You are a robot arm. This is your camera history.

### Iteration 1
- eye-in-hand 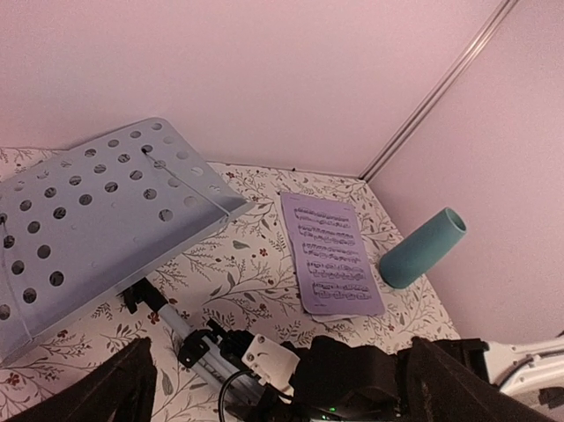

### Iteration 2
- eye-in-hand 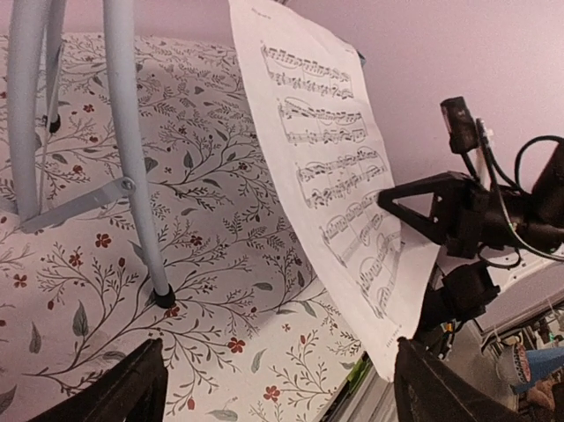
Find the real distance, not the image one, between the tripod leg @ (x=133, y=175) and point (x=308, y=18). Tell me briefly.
Roughly 71.9 cm.
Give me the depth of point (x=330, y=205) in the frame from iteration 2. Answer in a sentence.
It's 21.6 cm away.
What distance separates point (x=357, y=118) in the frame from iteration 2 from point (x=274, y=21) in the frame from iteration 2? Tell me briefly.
Estimated: 13.5 cm.
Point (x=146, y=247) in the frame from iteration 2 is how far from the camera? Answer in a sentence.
It's roughly 19.1 cm from the lens.
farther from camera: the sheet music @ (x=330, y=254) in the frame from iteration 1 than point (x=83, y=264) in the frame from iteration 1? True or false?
true
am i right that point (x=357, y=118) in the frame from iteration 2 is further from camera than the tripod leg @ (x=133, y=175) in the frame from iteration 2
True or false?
true
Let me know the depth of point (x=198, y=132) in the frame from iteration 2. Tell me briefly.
About 43.5 cm.
